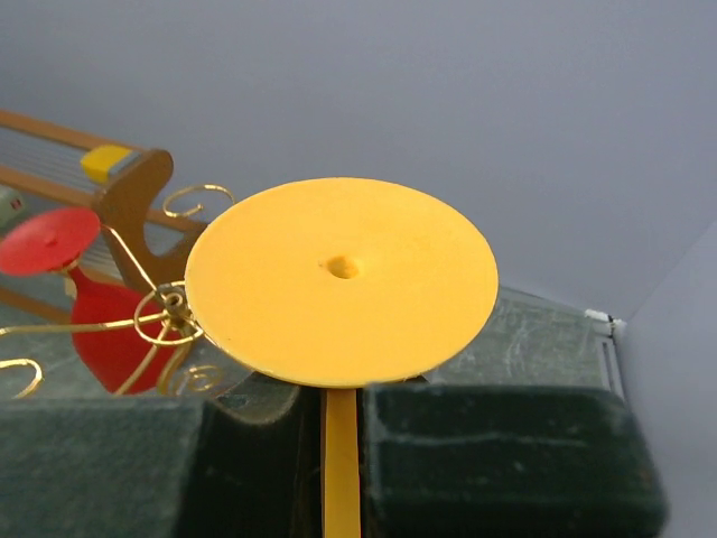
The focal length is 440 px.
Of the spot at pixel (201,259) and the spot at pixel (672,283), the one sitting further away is the spot at pixel (672,283).
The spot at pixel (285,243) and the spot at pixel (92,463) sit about 86 millimeters from each other.
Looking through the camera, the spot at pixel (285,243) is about 114 millimeters away.
